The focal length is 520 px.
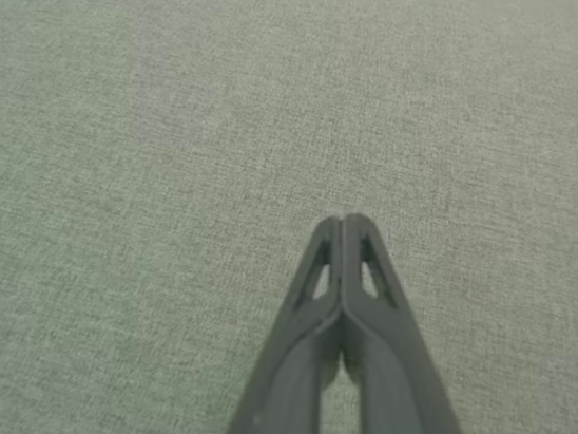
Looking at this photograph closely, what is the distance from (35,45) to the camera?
0.760 ft

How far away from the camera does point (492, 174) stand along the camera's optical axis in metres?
0.204

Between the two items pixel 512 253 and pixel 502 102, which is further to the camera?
pixel 502 102

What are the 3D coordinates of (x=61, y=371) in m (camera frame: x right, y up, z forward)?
(-0.064, -0.044, 0.149)

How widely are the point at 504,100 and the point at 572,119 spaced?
34 millimetres

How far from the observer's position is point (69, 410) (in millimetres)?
144

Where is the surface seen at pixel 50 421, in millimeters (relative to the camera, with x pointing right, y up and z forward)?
(-64, -55, 142)

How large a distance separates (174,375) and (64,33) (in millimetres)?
172

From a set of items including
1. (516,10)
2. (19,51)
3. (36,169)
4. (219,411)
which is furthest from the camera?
(516,10)

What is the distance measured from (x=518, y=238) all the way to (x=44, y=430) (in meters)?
0.166

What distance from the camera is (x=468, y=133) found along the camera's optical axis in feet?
0.713

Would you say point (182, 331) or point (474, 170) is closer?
point (182, 331)

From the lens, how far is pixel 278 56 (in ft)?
0.790

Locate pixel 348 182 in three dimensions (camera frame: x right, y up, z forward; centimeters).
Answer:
(2.4, 1.3, 19.5)

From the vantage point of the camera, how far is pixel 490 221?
189 mm

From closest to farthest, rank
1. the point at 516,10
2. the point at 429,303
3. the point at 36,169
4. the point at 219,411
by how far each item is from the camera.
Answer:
1. the point at 219,411
2. the point at 429,303
3. the point at 36,169
4. the point at 516,10

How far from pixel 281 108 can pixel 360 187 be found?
5.2 cm

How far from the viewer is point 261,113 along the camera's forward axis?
215mm

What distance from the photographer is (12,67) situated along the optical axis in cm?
22.1

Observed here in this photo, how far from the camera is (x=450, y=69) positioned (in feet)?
0.814

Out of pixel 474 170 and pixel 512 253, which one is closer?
pixel 512 253

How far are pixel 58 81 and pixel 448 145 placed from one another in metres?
0.165

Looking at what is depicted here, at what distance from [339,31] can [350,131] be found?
0.077m
